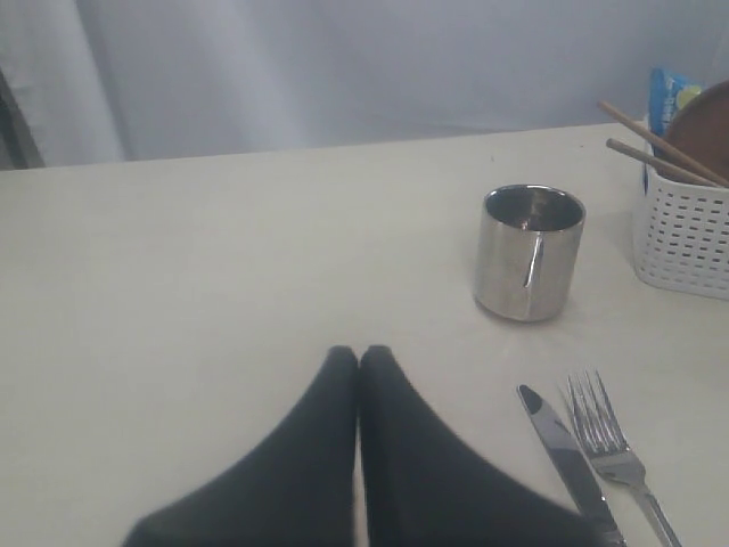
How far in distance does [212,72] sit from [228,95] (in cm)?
3.4

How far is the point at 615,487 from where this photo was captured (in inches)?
11.68

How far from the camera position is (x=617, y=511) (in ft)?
0.939

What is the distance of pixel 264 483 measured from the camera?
0.065 metres

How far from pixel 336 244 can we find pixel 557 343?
20.7 cm

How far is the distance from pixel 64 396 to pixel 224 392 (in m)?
0.106

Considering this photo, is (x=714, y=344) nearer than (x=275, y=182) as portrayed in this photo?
Yes

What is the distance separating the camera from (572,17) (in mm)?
706

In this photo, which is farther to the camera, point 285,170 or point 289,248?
point 285,170

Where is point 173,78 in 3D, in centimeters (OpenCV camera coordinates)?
(-24.0, -21.7, 71.9)

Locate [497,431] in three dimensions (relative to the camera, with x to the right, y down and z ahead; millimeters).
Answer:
(79, 107, 330)

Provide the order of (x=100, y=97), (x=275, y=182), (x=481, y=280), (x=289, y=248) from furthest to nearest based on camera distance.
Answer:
(x=100, y=97), (x=275, y=182), (x=289, y=248), (x=481, y=280)

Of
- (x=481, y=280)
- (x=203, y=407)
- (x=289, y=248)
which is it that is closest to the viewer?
(x=203, y=407)

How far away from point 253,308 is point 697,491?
30.5 cm

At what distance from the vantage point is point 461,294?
0.436 metres

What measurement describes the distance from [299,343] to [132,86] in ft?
1.621

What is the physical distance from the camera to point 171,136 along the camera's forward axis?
76.7cm

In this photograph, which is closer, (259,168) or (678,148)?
(678,148)

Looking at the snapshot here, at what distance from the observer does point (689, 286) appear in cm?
42.2

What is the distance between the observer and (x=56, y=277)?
484 millimetres

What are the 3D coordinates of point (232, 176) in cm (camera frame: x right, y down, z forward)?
(-14.7, -8.2, 63.7)

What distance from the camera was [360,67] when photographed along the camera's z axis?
0.730 metres

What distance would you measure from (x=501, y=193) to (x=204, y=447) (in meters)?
0.263
